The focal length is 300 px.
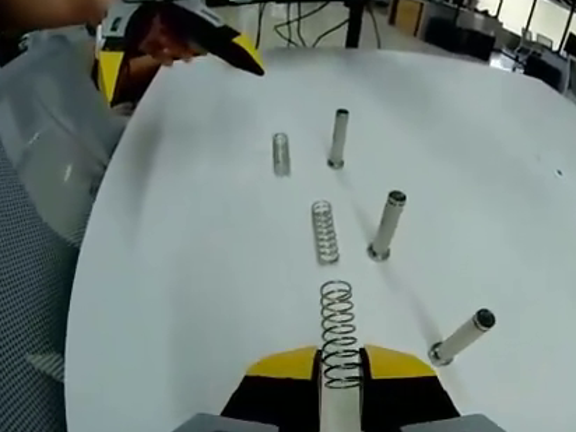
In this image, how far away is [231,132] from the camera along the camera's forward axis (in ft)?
1.07

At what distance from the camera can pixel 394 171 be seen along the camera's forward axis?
275 millimetres

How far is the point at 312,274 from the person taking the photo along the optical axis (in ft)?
0.64

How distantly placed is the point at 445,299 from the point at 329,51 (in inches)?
22.89

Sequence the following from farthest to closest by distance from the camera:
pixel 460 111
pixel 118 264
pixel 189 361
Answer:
pixel 460 111
pixel 118 264
pixel 189 361

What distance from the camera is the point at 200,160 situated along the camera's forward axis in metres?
0.29

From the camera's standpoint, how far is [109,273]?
19.6 cm

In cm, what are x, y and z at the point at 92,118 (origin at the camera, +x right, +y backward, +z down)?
(-25.3, -30.4, -12.2)

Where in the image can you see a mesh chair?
(4, 241)

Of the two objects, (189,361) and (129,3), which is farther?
(129,3)

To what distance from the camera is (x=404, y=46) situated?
3.48 meters

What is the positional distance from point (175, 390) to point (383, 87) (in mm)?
476

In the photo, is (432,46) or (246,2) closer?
(246,2)

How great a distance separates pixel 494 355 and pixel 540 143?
16.02 inches

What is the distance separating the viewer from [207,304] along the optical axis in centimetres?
18.2

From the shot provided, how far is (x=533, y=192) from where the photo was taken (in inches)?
10.15

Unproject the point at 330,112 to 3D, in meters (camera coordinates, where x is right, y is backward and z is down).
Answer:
(0.051, -0.357, -0.132)

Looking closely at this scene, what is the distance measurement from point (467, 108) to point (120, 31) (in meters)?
0.49
